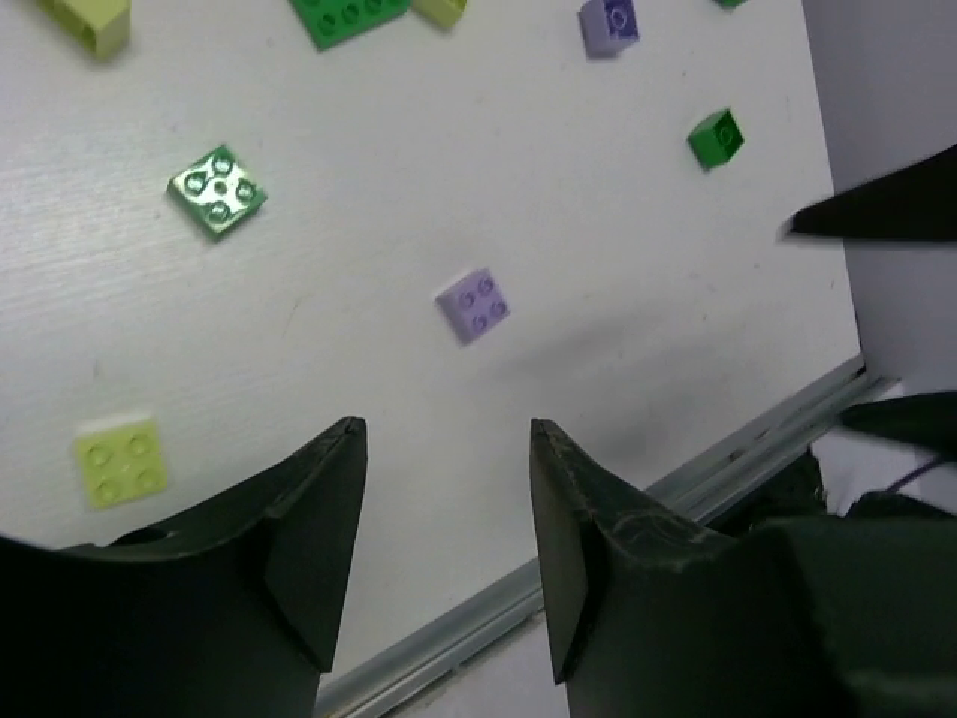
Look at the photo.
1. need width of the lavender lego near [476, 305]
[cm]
3.7 centimeters
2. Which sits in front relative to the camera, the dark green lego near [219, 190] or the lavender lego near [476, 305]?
the dark green lego
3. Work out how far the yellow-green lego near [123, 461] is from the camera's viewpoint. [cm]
25.9 centimeters
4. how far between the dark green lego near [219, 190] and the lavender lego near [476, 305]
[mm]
151 millimeters
